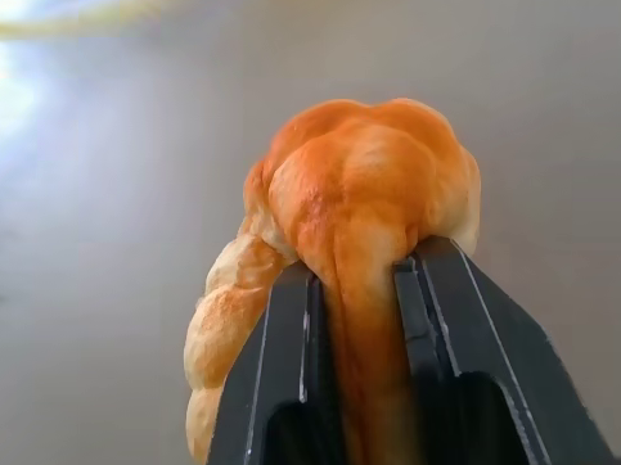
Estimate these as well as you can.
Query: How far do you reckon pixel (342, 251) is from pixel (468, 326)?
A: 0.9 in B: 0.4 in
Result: A
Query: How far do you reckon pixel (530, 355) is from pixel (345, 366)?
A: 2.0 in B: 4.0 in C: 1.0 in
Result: C
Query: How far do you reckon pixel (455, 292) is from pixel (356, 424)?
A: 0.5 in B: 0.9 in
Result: B
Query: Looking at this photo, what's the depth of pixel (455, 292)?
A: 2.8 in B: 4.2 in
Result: A
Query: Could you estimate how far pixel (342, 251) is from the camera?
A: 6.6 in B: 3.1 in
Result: B
